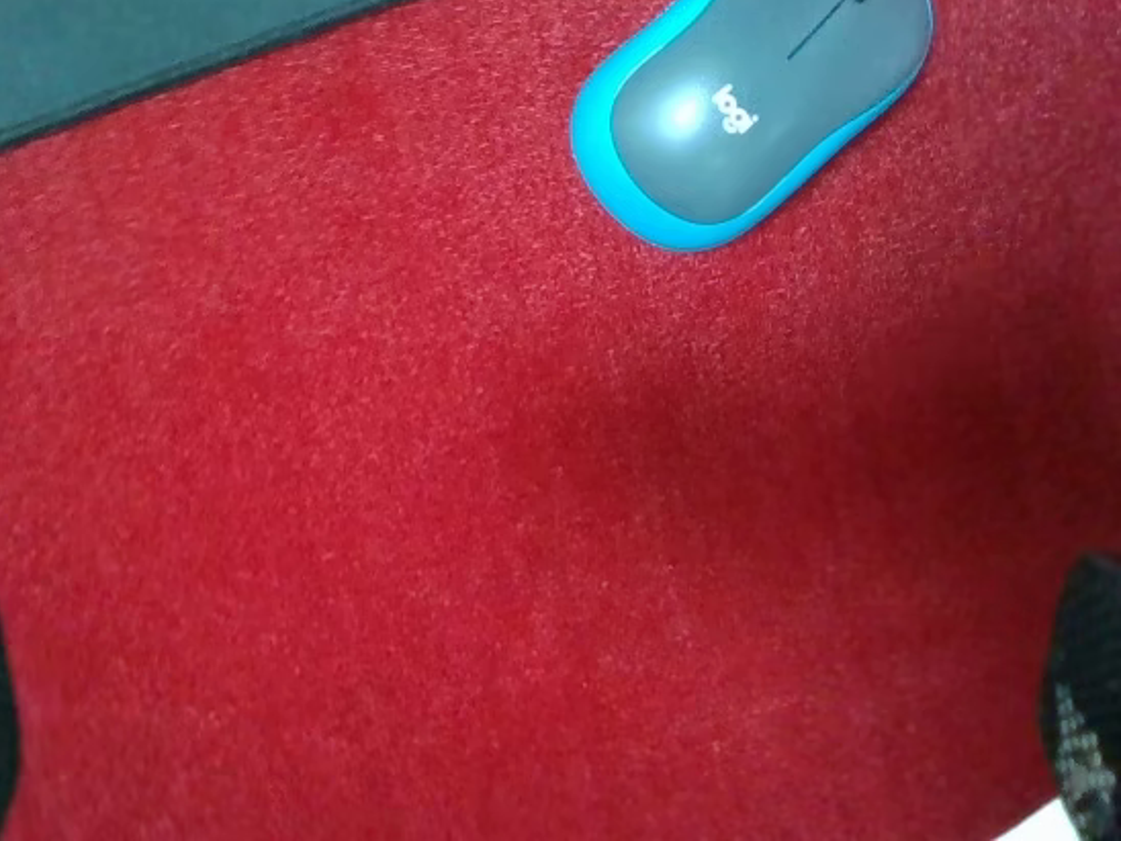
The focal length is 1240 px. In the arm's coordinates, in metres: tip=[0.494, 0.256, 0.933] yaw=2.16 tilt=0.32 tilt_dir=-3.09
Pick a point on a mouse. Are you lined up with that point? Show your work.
Mouse: at (800, 31)
Going straight down, the gripper lands at: (360, 380)
Offset right in the picture ≈ 0.097 m
Offset up in the picture ≈ 0.082 m
Picture right, in the arm's axes = (cos(yaw), sin(yaw)) = (cos(2.16), sin(2.16)) = (-0.556, 0.831)
Picture up, in the arm's axes = (-sin(yaw), cos(yaw)) = (-0.831, -0.556)
Move = offset right · picture right + offset up · picture up = 0.097 · (-0.556, 0.831) + 0.082 · (-0.831, -0.556) = (-0.122, 0.035) m
New position = tip + move = (0.494, 0.256) + (-0.122, 0.035) = (0.372, 0.291) m
Distance to move = √((-0.122)² + 0.035²) = 0.127 m
Lined up (within 0.02 m)? 0.127 ≥ 0.02, so no
